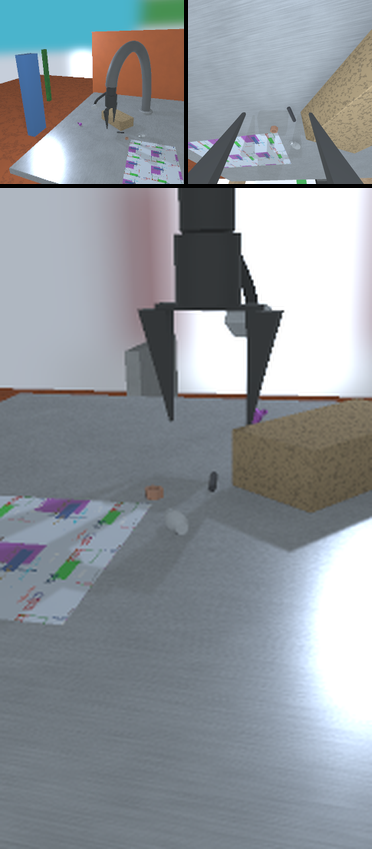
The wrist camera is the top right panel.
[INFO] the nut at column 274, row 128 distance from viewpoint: 20.0 cm
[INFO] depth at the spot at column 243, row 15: 9.8 cm
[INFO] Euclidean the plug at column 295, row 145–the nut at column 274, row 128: 8.4 cm
